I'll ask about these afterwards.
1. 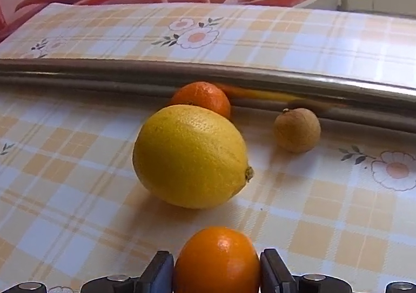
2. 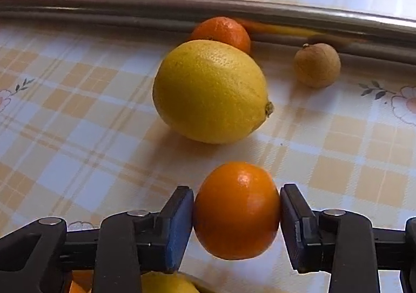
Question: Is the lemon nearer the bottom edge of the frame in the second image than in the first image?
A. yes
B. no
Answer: B.

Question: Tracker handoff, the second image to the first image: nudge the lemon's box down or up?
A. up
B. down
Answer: B.

